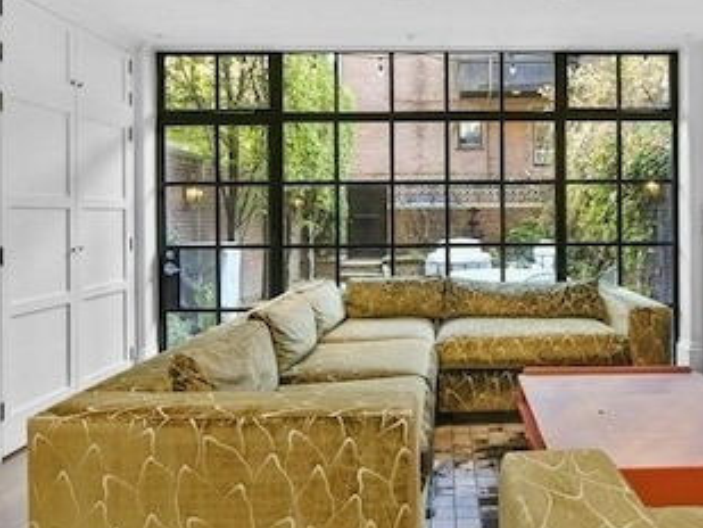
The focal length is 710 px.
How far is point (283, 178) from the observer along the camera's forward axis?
17.3ft

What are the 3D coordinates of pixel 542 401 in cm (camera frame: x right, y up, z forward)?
(78, -55, 281)

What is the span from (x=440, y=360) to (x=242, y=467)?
213 cm

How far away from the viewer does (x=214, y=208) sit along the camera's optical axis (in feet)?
17.6

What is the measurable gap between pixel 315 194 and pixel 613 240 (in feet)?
7.30

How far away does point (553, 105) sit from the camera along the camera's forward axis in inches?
197

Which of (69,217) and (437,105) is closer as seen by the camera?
(69,217)

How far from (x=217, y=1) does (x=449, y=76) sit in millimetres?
1793

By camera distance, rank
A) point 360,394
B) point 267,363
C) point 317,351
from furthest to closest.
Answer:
point 317,351 → point 267,363 → point 360,394

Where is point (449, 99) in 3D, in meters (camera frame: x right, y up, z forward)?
(0.73, 1.22, 5.11)

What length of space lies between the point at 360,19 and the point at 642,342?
253cm

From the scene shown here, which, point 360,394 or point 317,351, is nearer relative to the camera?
point 360,394

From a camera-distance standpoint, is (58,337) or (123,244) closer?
(58,337)

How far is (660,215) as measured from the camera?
4.99m

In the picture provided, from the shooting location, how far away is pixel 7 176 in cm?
370

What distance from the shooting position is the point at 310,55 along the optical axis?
17.0 ft

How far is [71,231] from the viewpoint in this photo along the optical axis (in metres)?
4.30

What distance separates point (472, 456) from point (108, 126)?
3.09 meters

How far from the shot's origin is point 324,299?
4.35 metres

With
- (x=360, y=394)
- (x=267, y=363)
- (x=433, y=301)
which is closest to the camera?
(x=360, y=394)

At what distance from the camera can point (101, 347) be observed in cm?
471

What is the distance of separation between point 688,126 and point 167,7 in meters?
3.51

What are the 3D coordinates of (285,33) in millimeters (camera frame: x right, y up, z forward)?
(-416, 1528, 4695)
